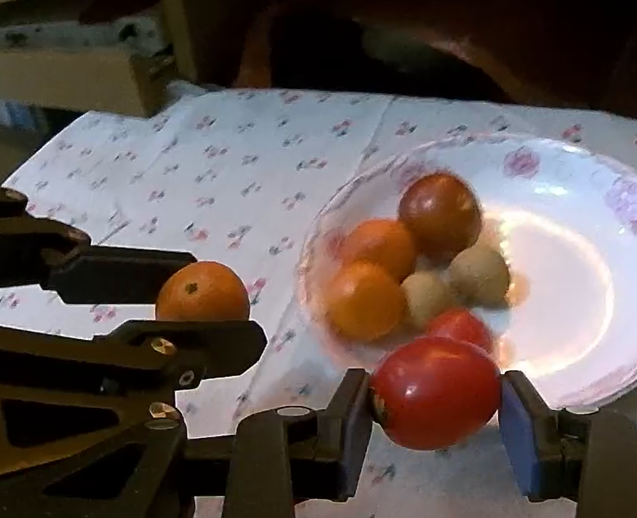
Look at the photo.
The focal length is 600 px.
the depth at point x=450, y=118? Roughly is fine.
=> roughly 40 centimetres
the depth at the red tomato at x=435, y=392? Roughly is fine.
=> roughly 13 centimetres
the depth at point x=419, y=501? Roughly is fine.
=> roughly 22 centimetres
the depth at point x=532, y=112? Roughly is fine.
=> roughly 38 centimetres
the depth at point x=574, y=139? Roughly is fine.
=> roughly 35 centimetres
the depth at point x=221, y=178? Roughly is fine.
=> roughly 40 centimetres
